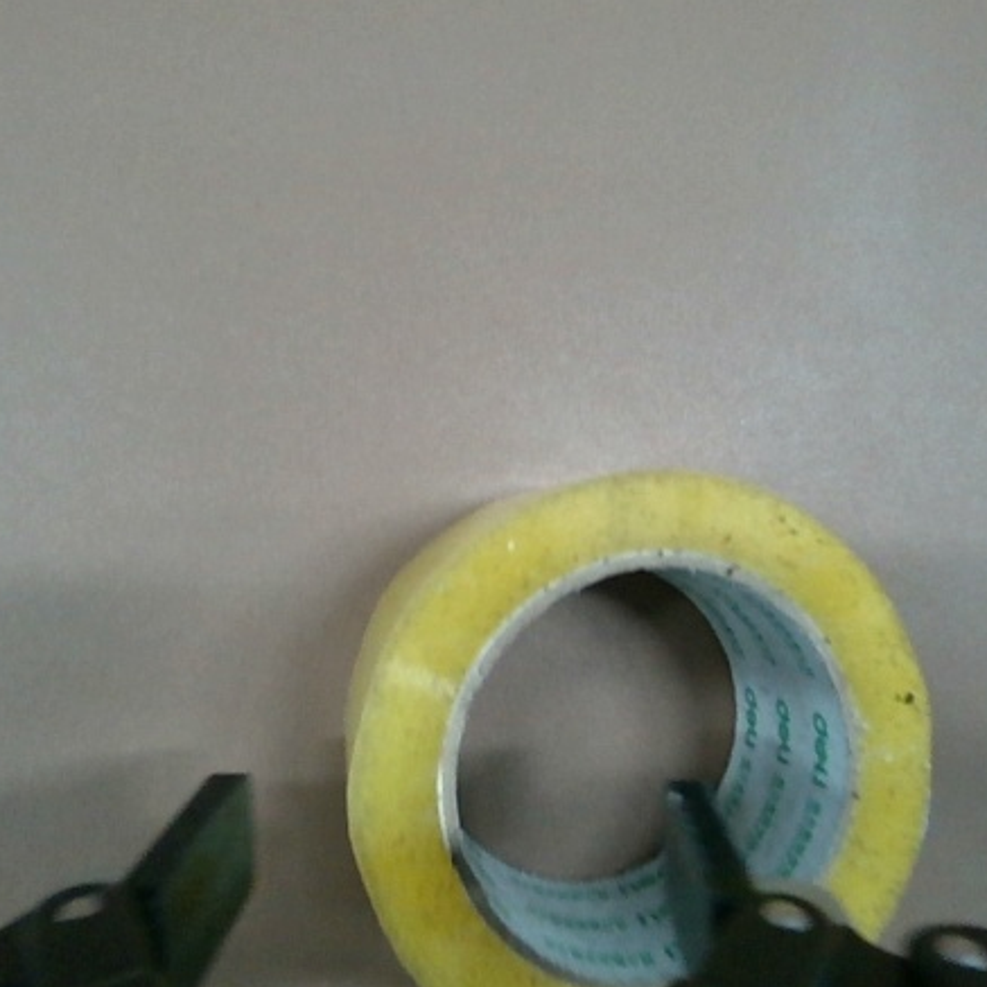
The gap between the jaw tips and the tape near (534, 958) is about 3 cm.
